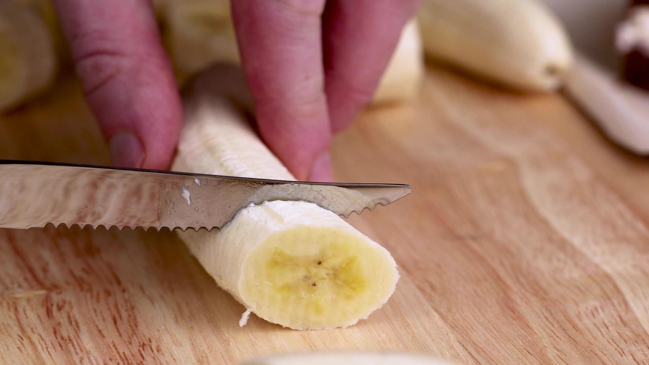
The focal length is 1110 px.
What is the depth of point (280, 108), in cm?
28.6
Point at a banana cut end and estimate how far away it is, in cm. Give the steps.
Position in the image: (315, 273)
Edge pixels: (244, 263), (394, 286)
Span in pixels = sqrt((394 - 244)^2 + (286 - 263)^2) = 152 px
Physical span ≈ 3.4 cm
Distance = focal length * physical span / span in pixels = 1110 * 3.4 / 152 = 24.8 cm
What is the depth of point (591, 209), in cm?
32.2
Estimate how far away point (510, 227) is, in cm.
31.0
